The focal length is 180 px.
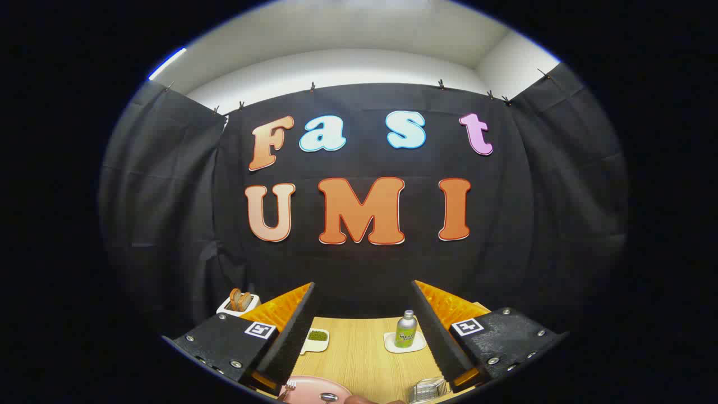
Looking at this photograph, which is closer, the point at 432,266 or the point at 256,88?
the point at 432,266

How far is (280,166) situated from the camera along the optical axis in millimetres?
805

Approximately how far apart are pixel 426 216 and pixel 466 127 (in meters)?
0.586

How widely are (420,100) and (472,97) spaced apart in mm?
376

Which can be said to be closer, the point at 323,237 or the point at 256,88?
the point at 323,237

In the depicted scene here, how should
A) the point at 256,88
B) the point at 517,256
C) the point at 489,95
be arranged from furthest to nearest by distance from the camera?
1. the point at 256,88
2. the point at 489,95
3. the point at 517,256

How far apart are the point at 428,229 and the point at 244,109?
138.3cm

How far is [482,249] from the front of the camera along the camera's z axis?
72.3 cm

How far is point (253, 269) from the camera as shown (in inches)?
31.68

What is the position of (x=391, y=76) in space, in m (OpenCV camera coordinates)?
(0.173, -0.945, 0.839)

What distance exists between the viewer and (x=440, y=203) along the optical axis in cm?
74.0

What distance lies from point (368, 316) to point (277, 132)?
45.68 inches

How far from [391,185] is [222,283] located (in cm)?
113.5

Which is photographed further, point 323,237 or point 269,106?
point 269,106

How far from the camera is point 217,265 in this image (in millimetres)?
760

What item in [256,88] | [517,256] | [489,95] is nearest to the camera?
[517,256]

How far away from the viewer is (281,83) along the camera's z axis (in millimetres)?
887

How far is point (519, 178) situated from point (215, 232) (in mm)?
1726

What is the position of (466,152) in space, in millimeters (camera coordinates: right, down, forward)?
(495, -315, 745)

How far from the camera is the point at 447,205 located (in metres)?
0.736

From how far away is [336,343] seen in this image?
0.480 meters

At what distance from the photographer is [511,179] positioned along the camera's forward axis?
0.717 m

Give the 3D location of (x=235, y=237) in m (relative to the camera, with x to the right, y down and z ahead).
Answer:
(-0.694, 0.172, 0.813)
